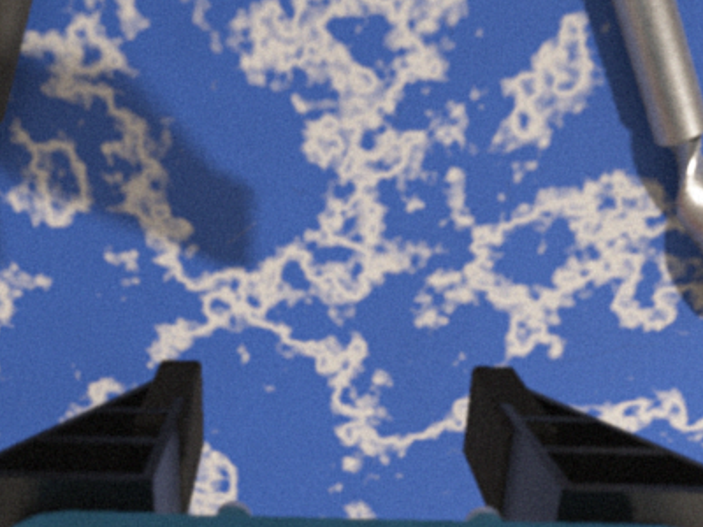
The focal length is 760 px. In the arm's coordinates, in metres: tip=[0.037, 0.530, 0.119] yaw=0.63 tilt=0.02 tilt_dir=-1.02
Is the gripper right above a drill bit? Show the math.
Drill bit: at (681, 123)
Where the gripper would land: (325, 316)
Gap right in the picture ≈ 0.082 m
Gap up in the picture ≈ 0.054 m
Picture right, in the arm's axes = (cos(yaw), sin(yaw)) = (cos(0.63), sin(0.63)) = (0.808, 0.589)
Picture up, in the arm's axes = (-sin(yaw), cos(yaw)) = (-0.589, 0.808)
Move = gap right × picture right + gap up × picture up = 0.082 × (0.808, 0.589) + 0.054 × (-0.589, 0.808) = (0.034, 0.092) m
New position = tip + move = (0.037, 0.530) + (0.034, 0.092) = (0.071, 0.622) m
Distance to move = √(0.034² + 0.092²) = 0.098 m
Lined up (within 0.02 m)? 0.098 ≥ 0.02, so no
